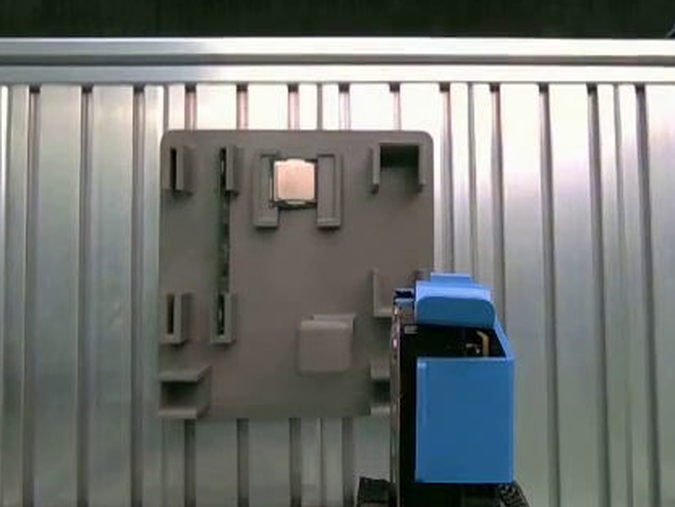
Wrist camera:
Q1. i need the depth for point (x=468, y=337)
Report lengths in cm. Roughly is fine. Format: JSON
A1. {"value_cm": 14}

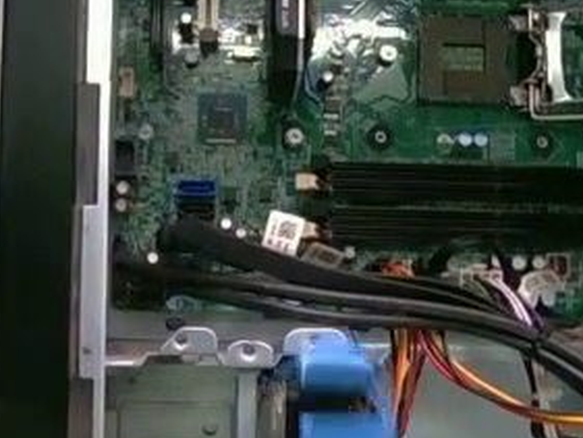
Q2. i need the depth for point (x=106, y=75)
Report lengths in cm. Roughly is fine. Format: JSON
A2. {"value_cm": 22}

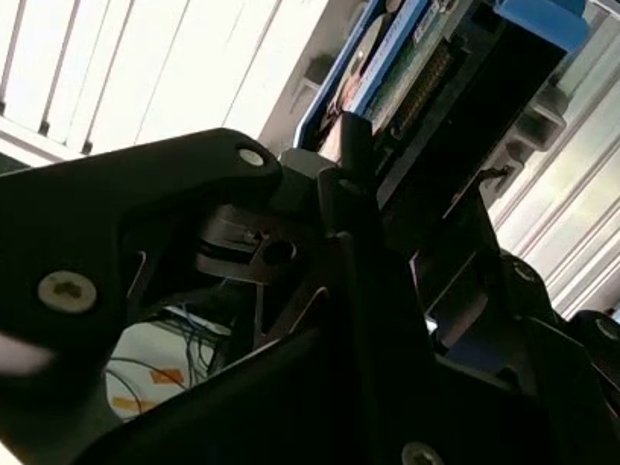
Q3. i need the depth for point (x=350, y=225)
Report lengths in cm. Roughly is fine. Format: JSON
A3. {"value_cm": 10}

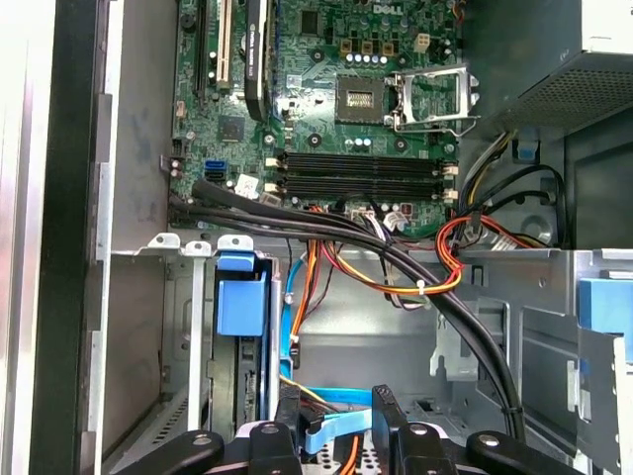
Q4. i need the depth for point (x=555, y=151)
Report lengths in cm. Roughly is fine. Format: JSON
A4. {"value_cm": 36}

